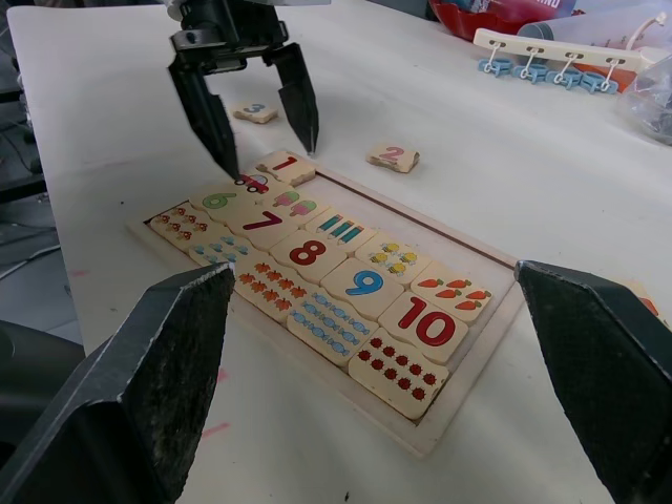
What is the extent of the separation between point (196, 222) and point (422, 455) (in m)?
0.170

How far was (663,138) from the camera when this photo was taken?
355mm

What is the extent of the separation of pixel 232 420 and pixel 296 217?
0.125 metres

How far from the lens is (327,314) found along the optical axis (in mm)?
191

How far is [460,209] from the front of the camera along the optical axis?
0.870ft

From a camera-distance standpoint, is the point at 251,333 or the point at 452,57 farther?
the point at 452,57

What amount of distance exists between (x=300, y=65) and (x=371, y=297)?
18.3 centimetres

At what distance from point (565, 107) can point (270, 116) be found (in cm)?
29.8

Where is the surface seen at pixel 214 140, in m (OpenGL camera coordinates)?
(-0.074, 0.066, -0.252)

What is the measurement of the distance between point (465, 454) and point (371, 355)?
0.052 m

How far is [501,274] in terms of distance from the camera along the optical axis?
221mm

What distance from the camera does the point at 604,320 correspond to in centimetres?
6.9

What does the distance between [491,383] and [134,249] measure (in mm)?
191

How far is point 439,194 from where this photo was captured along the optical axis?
277 mm

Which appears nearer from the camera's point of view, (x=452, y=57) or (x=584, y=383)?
(x=584, y=383)

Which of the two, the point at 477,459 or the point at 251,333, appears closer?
the point at 477,459

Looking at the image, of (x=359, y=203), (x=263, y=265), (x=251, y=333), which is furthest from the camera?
(x=359, y=203)

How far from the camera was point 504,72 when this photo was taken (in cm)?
47.4

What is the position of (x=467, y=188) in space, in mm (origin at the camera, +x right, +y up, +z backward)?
(93, 41, -284)

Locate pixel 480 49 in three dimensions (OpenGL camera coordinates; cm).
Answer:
(19.9, 26.9, -55.2)

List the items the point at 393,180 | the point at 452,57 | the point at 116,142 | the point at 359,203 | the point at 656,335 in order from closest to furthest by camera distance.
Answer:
the point at 656,335 < the point at 359,203 < the point at 393,180 < the point at 116,142 < the point at 452,57

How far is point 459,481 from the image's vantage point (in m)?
0.141

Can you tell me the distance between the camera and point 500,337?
18.9 cm
